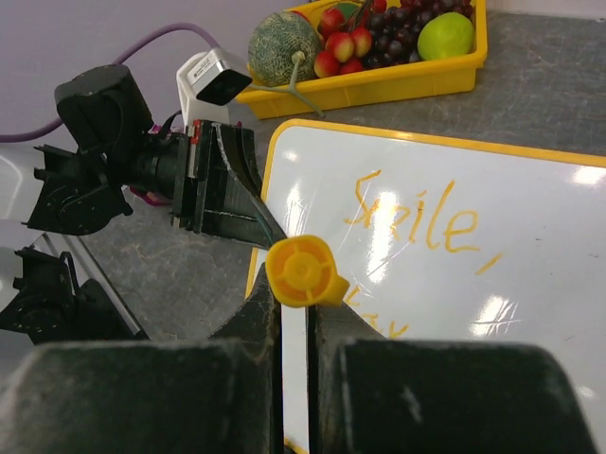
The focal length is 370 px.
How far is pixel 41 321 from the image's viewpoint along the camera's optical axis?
396mm

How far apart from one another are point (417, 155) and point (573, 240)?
10.3cm

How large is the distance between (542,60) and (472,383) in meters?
0.603

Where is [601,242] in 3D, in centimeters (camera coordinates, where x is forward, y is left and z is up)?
(19.5, -16.0, -0.8)

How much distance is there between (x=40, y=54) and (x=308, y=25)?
1.371 feet

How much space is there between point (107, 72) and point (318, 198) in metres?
0.218

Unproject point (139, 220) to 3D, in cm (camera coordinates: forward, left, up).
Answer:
(61.1, 26.8, 1.1)

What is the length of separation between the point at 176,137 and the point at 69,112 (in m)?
0.087

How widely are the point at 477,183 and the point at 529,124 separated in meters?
0.288

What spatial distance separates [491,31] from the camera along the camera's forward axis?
1.823ft

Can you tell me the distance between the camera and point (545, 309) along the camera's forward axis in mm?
211

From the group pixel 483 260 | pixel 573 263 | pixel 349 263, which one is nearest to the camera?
pixel 573 263

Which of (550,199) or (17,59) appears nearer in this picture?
(550,199)

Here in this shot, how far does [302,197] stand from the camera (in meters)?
0.304

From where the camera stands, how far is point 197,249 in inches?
20.79

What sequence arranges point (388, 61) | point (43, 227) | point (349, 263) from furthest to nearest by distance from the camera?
point (388, 61)
point (43, 227)
point (349, 263)

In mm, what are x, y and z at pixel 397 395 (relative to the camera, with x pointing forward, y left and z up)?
(31, -8, -14)

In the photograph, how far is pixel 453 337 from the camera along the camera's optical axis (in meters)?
0.242

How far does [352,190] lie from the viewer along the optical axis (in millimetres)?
279

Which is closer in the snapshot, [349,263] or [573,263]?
[573,263]

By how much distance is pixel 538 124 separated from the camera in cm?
43.9

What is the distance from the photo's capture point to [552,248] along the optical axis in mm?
208

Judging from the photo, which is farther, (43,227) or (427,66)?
(427,66)
